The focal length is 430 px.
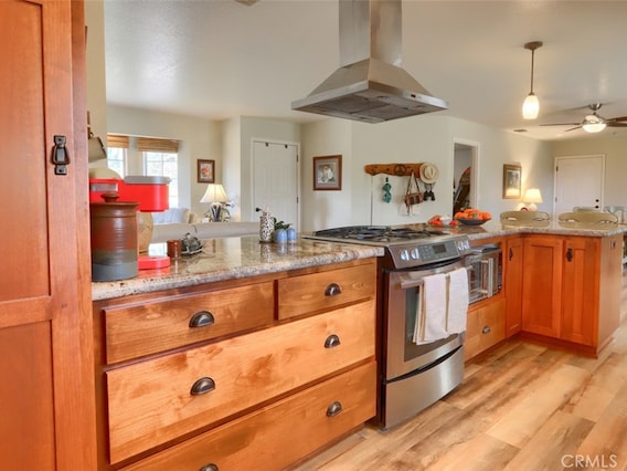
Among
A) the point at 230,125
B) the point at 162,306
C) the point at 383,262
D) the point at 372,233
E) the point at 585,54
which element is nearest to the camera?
the point at 162,306

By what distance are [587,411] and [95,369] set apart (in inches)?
89.9

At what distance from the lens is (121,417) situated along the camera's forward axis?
3.83ft

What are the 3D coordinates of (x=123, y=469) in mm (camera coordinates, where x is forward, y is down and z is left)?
(1192, 655, 535)

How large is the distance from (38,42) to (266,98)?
15.3ft

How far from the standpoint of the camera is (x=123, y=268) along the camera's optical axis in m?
1.18

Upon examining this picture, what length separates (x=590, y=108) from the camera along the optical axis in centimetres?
573

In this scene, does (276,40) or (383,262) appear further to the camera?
(276,40)

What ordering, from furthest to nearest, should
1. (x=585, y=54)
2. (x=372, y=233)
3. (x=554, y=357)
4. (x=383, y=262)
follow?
(x=585, y=54)
(x=554, y=357)
(x=372, y=233)
(x=383, y=262)

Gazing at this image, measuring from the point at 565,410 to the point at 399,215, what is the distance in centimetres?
443

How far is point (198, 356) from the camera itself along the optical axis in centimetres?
131

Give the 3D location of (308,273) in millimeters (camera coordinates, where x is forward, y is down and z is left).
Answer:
(1622, 145, 20)

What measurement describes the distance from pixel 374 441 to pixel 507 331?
5.21 feet

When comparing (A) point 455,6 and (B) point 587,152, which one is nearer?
(A) point 455,6

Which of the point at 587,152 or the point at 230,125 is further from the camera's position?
the point at 587,152

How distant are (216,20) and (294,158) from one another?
4221 millimetres

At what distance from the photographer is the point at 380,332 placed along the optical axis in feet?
6.39

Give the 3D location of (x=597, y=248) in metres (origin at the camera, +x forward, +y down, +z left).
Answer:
(2.82, 0.08, -1.86)

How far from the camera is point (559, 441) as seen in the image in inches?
75.0

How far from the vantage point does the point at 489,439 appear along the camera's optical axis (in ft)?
6.31

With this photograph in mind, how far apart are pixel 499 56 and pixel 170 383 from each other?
12.4 ft

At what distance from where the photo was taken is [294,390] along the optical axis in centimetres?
162

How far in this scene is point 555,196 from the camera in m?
9.28
